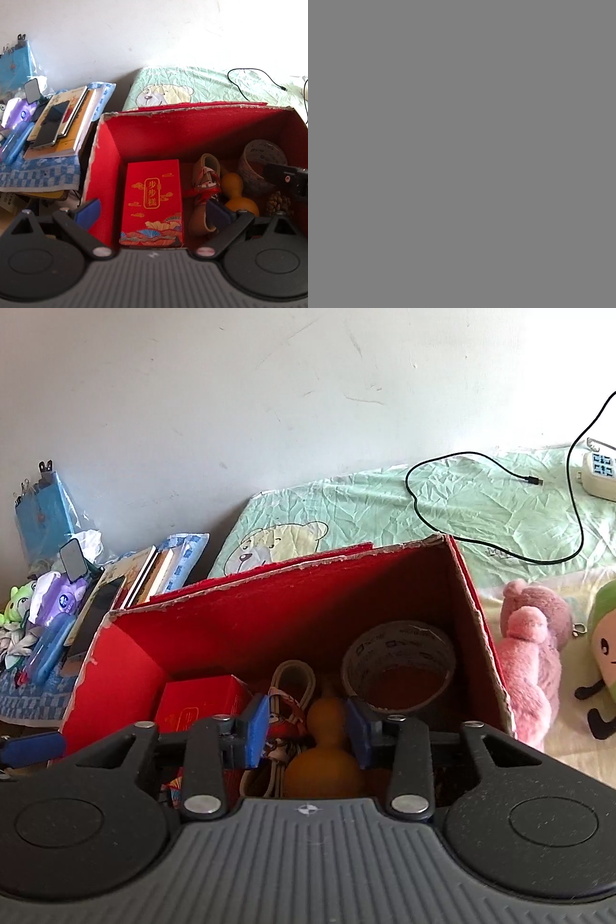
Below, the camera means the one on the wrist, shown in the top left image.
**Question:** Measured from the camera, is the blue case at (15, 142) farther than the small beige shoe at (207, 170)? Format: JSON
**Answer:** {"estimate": true}

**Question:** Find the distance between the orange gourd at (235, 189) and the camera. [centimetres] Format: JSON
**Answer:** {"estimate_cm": 24}

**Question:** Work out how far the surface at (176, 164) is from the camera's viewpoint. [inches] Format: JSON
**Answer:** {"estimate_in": 10}

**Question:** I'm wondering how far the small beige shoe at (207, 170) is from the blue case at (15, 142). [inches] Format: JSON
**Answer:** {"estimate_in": 20}

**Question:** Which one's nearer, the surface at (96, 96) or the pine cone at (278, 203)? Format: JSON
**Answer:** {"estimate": "pine cone at (278, 203)"}

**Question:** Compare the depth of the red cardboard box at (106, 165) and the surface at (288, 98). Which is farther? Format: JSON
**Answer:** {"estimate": "surface at (288, 98)"}

